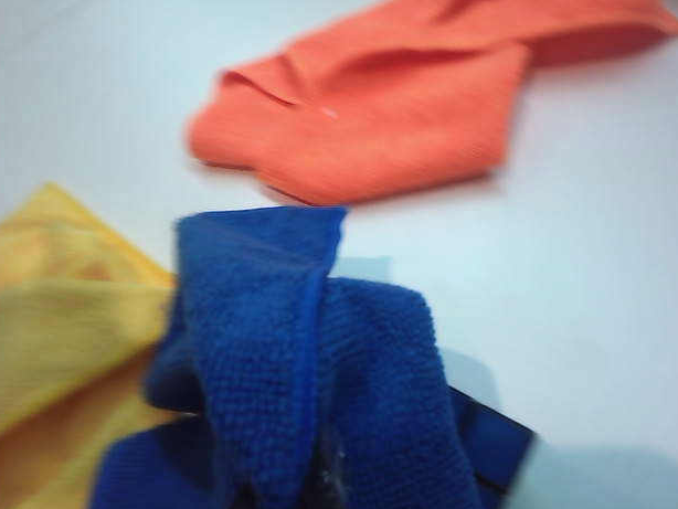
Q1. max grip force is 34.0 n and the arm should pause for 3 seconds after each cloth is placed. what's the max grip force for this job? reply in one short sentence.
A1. the max grip force is 34.0 n.

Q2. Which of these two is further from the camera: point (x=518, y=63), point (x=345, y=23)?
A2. I'd go with point (x=345, y=23).

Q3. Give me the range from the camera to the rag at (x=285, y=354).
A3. About 10.7cm from the camera.

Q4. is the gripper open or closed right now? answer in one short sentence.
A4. i can't tell, because the gripper's jaws aren't clearly visible in this photo.

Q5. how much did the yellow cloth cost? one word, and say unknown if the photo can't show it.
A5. unknown

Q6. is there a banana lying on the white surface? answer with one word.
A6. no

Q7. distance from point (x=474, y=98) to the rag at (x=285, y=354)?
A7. 20.2cm or so.

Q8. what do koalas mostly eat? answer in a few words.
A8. mostly eucalyptus leaves

